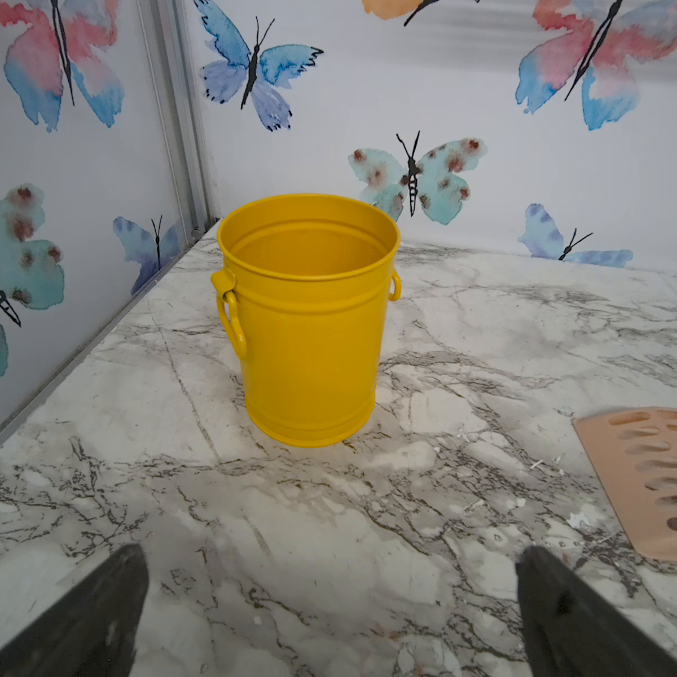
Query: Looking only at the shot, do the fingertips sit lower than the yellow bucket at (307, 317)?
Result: Yes.
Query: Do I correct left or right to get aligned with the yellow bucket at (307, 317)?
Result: Left.
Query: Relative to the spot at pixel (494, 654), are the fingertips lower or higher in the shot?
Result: Higher.
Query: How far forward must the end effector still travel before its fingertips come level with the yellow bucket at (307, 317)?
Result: 105mm.
